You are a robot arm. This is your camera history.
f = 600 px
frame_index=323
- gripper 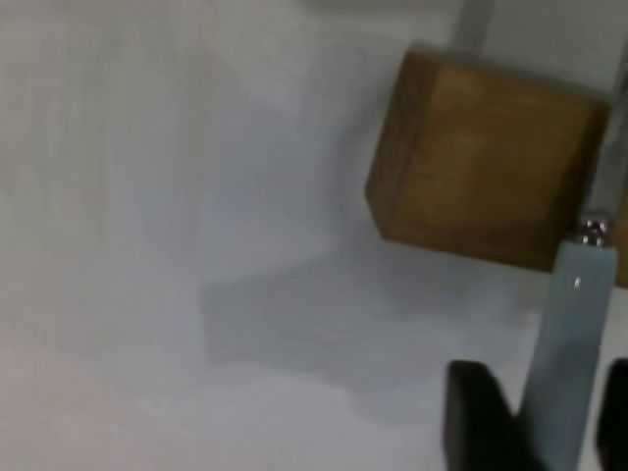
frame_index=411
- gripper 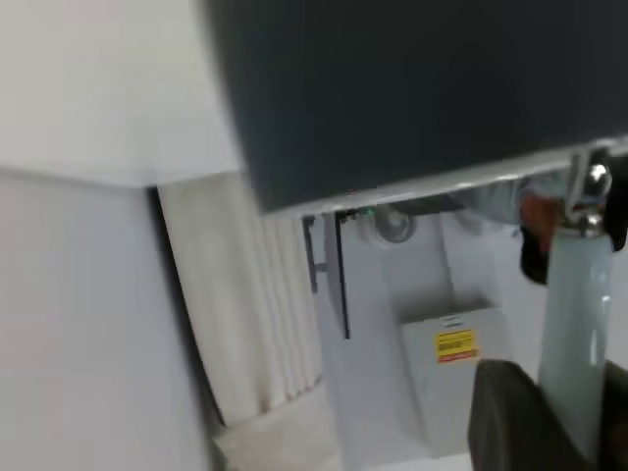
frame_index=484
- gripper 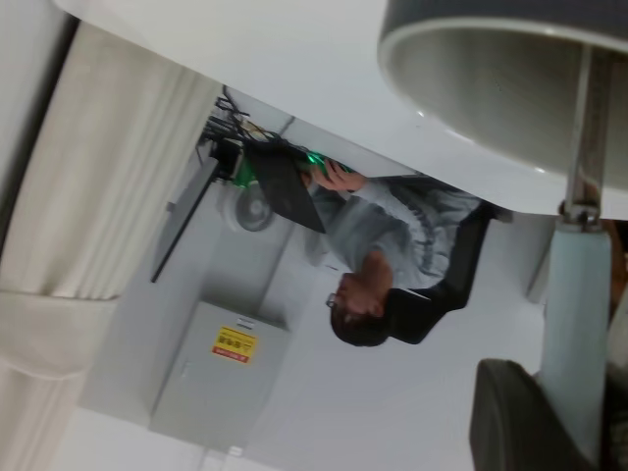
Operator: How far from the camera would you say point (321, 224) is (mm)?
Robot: Around 1770 mm.
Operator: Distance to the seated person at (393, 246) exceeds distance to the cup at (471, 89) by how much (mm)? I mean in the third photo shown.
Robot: 1938 mm.
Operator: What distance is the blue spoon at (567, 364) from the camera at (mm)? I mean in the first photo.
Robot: The depth is 101 mm.
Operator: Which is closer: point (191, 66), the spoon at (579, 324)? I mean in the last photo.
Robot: The spoon at (579, 324), by the look of it.
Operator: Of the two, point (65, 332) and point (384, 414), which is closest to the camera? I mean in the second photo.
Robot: Point (65, 332) is closest.
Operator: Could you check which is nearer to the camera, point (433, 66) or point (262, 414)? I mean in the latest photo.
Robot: Point (433, 66) sits closer.
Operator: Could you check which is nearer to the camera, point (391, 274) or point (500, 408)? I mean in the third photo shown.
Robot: Looks like point (500, 408).
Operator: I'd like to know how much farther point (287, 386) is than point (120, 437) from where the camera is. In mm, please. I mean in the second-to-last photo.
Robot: Looks like 256 mm.
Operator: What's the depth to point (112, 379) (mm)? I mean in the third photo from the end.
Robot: Point (112, 379) sits about 153 mm away.
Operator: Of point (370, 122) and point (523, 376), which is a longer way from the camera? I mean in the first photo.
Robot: My answer is point (523, 376).
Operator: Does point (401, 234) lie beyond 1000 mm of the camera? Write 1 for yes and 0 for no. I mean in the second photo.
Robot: 1
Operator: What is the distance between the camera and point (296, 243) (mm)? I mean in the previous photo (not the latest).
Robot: 852 mm, roughly.
